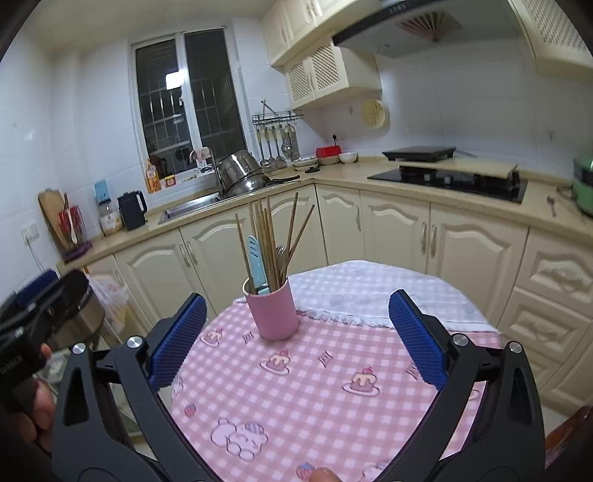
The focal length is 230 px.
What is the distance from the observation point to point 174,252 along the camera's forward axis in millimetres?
1112

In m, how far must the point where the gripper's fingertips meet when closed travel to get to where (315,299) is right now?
0.370

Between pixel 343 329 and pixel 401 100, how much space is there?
1439 millimetres

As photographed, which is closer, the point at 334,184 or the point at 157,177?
the point at 334,184

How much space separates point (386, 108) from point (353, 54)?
44.0cm

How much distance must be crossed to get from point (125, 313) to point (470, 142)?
85.01 inches

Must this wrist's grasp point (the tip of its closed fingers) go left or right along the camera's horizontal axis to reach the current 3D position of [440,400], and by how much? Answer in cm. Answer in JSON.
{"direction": "right", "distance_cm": 3.9}

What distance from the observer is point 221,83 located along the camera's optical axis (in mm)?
1563

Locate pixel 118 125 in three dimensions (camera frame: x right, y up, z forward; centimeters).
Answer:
(-133.1, 75.8, 117.5)

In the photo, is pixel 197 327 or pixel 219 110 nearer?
pixel 197 327

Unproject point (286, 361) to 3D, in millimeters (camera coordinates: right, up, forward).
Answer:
(-20, -223, 336)

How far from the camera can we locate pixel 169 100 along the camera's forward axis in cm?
140.6

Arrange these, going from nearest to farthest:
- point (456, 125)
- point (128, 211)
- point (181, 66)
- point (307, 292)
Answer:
point (307, 292)
point (456, 125)
point (128, 211)
point (181, 66)

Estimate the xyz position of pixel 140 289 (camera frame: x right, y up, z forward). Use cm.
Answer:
(-90.1, -35.1, 104.8)

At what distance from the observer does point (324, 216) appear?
1469 mm

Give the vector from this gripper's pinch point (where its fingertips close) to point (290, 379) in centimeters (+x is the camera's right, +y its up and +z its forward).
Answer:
(-1.4, -19.9, 17.2)

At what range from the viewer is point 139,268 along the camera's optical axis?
1.029m

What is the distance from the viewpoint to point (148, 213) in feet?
4.729

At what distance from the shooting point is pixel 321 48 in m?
1.201

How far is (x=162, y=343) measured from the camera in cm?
6.8

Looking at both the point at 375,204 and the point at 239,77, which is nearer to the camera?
the point at 375,204

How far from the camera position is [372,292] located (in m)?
0.453

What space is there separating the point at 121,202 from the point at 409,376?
154.5 centimetres

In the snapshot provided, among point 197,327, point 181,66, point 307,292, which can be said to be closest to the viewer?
point 197,327

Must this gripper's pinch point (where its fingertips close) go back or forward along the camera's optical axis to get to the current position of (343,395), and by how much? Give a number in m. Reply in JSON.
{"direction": "forward", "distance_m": 0.128}

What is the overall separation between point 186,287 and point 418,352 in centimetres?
135.0

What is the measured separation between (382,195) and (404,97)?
2.590 ft
